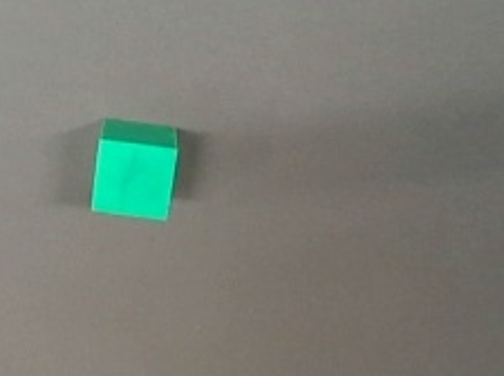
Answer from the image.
Q: Pushing the green cube at (x=135, y=171) rightward: does that bring it nearer the image centre?
A: Yes
Q: Swinging the camera right or left would put the green cube at (x=135, y=171) closer to the centre of view. Which is it?
A: Left
